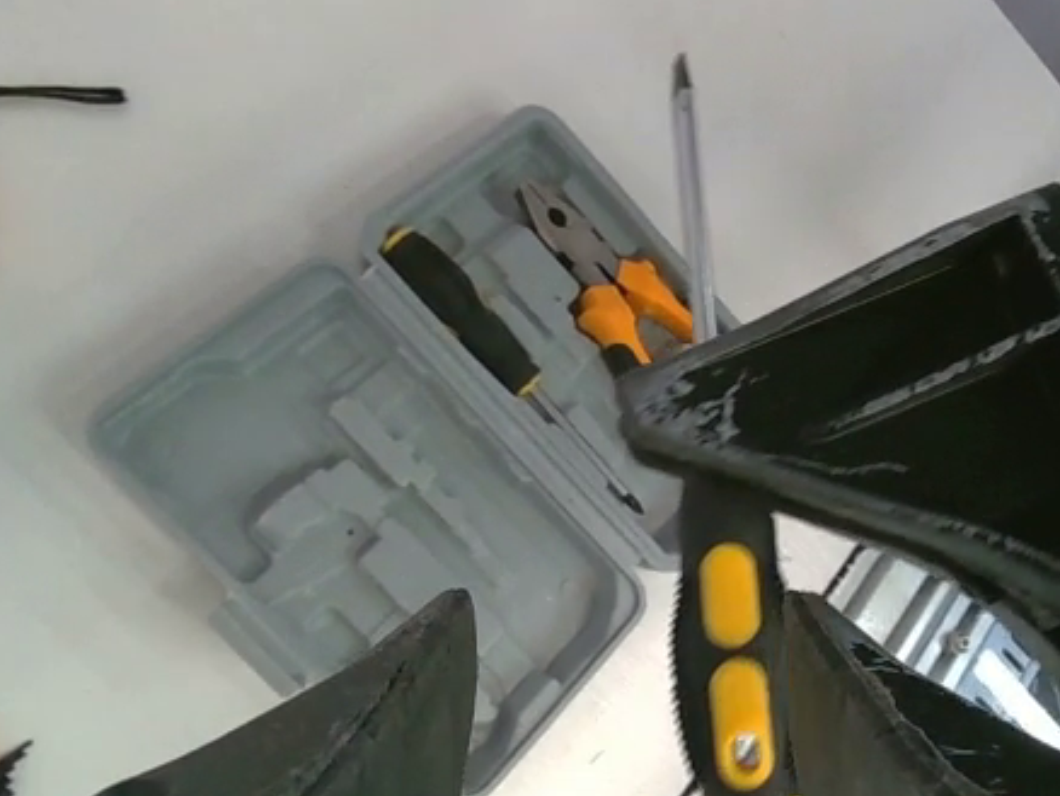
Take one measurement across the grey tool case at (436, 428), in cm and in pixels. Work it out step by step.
Real span ≈ 20.0 cm
Opposite edges: (319, 264), (601, 658)
Span in the image = √((601 − 319)² + (658 − 264)²) = 485 px
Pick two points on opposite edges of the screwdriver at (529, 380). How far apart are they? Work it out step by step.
Real span ≈ 15.8 cm
Opposite edges: (392, 231), (642, 504)
Span in the image = √((642 − 392)² + (504 − 231)²) = 370 px
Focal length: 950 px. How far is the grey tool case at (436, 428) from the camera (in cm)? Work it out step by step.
Depth = focal length × real span ÷ span in the image = 950 × 20.0 ÷ 485 = 39.2 cm
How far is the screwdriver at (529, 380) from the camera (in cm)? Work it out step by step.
Depth = focal length × real span ÷ span in the image = 950 × 15.8 ÷ 370 = 40.6 cm
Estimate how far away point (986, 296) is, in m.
0.17
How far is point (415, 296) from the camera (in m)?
0.39
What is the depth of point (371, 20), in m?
0.43
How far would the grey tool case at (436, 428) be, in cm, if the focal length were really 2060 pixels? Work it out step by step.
Depth = focal length × real span ÷ span in the image = 2060 × 20.0 ÷ 485 = 84.9 cm
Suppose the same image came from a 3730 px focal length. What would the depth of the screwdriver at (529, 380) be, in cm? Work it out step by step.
Depth = focal length × real span ÷ span in the image = 3730 × 15.8 ÷ 370 = 159.3 cm
